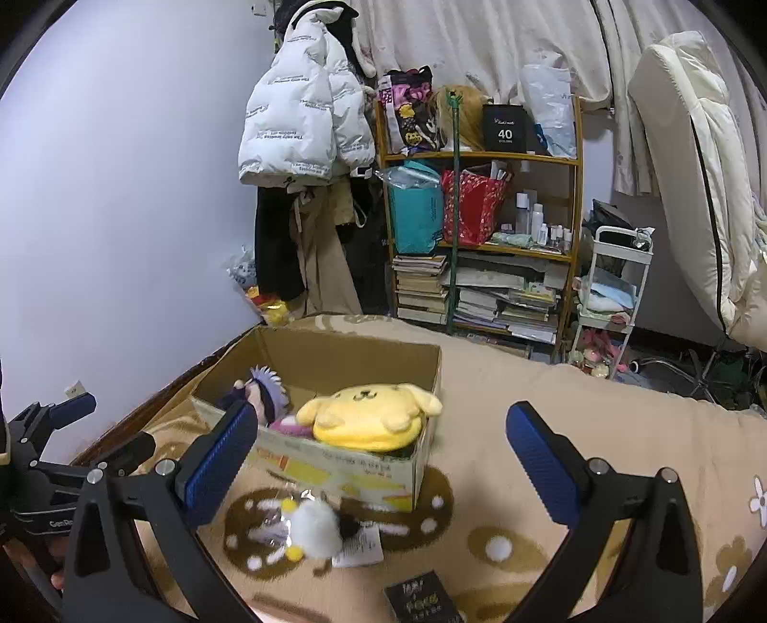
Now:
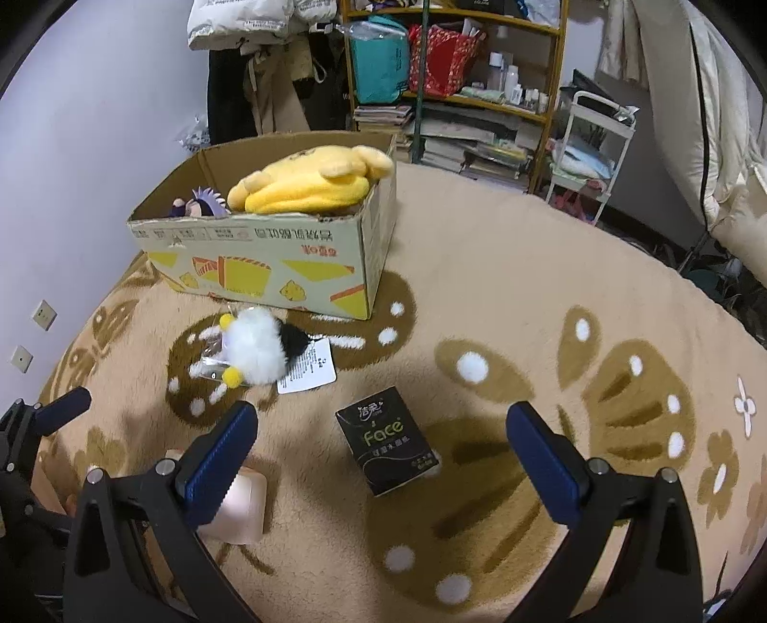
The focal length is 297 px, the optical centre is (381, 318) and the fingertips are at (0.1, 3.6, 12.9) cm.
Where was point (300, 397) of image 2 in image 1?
[352, 571]
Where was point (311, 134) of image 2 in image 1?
[362, 331]
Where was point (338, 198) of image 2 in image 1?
[397, 443]
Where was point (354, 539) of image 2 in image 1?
out of view
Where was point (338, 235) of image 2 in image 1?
[395, 469]
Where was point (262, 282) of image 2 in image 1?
[322, 479]
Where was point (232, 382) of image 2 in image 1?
[295, 557]
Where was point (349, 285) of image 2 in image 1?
[400, 493]
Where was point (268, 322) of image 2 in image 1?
[328, 517]
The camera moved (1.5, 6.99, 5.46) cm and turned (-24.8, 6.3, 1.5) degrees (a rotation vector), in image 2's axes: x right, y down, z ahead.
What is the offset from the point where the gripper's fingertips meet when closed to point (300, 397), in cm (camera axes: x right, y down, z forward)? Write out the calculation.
In image 1: (352, 571)
Lens distortion: significant, but it mostly cancels in the depth
With the camera's turn undone = (352, 571) rotated by (24.8, -6.3, -1.5) degrees = (332, 404)
Parallax in x = 332 − 300 = 32 px
Pixels from centre = 332 − 381 = -49 px
Depth = (focal length × move right − pixels from centre × move ahead) / parallax = (297 × 1.5 − (-49) × 5.46) / 32 = (445.5 − (-267.54)) / 32 = 713.04 / 32 = 22.3 cm
Right of the camera ≈ -6.4 cm
Down from the camera ≈ 6.2 cm
From the fingertips = (right, down, depth) − fingertips = (-6.4, 6.2, 22.3) − (0.1, 3.6, 12.9) = (-6.5, 2.6, 9.4) cm
Would closing now pinch that exact spot? no
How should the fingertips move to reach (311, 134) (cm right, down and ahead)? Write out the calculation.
In image 1: (362, 331)
Lens distortion: too large to triangulate
Estimated depth ≈ 25.2 cm
Right of the camera ≈ -7.1 cm
Down from the camera ≈ -18.6 cm
From the fingertips = (right, down, depth) − fingertips = (-7.1, -18.6, 25.2) − (0.1, 3.6, 12.9) = (-7.2, -22.2, 12.3) cm
Would closing now pinch that exact spot? no
